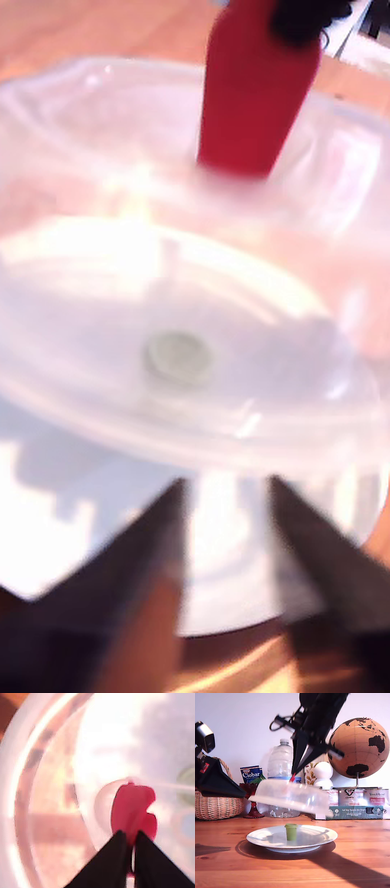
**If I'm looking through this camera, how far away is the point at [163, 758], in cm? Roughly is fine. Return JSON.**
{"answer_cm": 28}

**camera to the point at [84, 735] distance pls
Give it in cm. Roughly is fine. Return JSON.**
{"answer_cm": 30}

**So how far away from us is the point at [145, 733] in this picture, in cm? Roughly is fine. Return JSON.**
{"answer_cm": 28}

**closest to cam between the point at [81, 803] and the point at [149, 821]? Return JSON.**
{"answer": "point at [149, 821]"}

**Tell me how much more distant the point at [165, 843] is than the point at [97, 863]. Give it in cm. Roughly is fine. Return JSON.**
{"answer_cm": 17}

